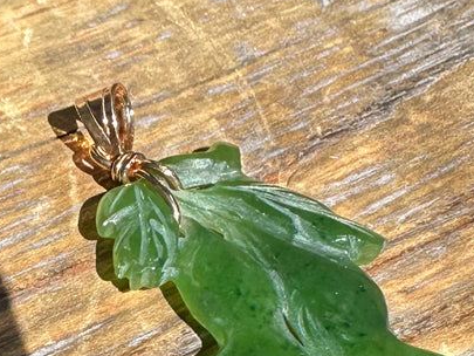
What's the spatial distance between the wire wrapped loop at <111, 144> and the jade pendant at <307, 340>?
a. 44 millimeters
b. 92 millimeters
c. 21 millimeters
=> c
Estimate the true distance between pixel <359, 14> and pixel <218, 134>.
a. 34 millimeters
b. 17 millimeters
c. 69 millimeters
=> b
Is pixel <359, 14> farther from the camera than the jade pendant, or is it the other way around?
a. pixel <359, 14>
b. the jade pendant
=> a
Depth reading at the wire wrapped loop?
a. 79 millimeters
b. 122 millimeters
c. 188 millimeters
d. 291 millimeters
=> b
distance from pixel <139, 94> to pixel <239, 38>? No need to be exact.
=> 9 millimeters
